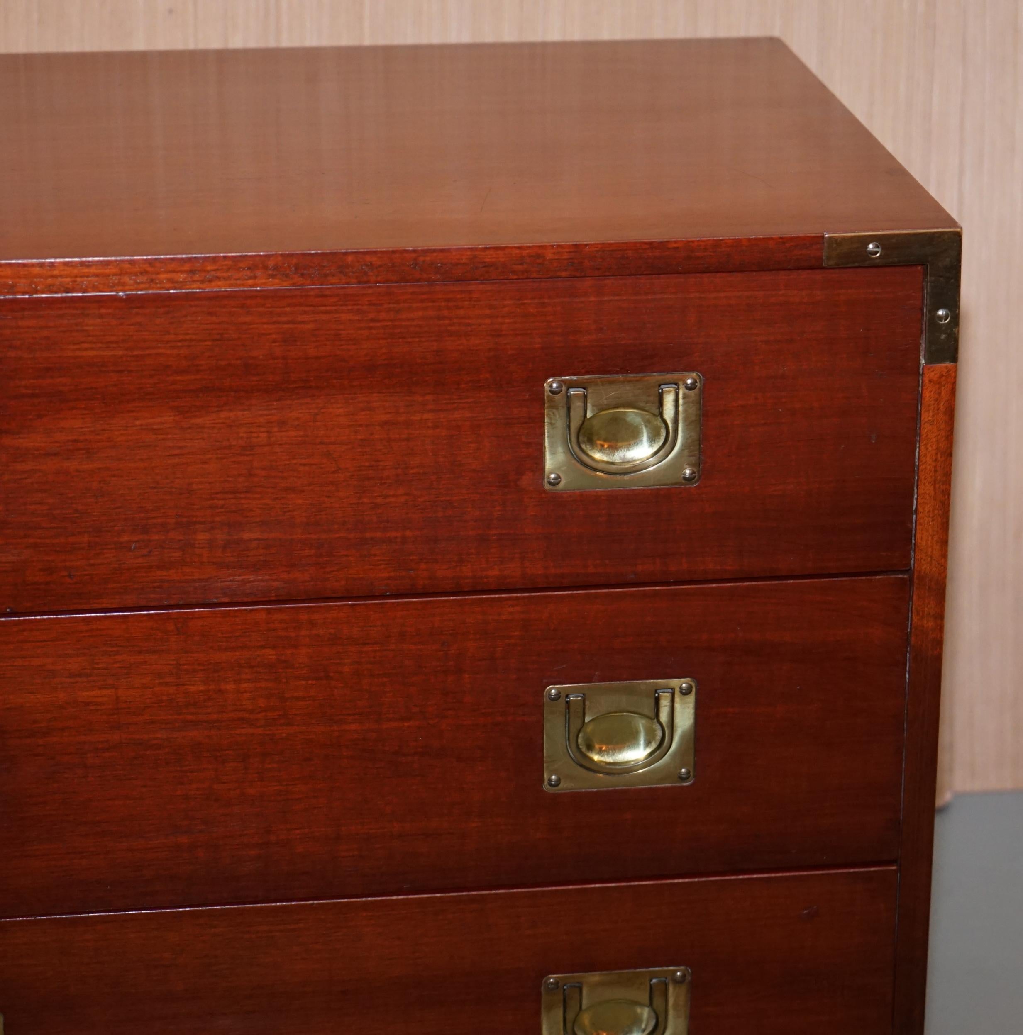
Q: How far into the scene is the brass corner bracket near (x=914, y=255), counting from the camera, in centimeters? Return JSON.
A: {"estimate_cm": 130.0}
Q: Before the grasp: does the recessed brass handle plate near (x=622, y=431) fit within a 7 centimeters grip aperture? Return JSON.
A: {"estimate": false}
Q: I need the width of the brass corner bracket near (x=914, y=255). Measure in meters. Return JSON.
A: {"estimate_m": 0.074}
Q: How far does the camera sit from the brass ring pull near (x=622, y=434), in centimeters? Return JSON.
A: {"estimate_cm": 133.2}
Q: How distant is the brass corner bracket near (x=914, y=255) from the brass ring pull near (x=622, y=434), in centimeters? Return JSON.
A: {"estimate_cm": 18.8}
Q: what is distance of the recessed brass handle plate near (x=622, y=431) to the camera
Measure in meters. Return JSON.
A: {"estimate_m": 1.331}
